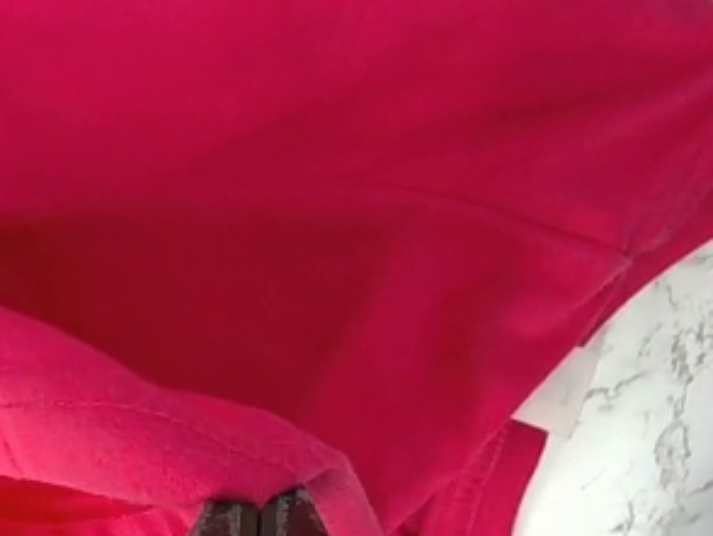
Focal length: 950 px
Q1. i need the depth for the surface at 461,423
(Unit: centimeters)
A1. Around 26.8 cm.

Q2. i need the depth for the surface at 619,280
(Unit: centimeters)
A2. Around 27.0 cm.

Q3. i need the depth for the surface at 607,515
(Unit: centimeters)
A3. Around 30.9 cm.

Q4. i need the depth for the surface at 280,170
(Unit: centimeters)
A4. Around 25.8 cm.

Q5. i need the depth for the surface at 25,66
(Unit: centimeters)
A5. Around 24.6 cm.

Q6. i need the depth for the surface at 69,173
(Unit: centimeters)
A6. Around 25.6 cm.

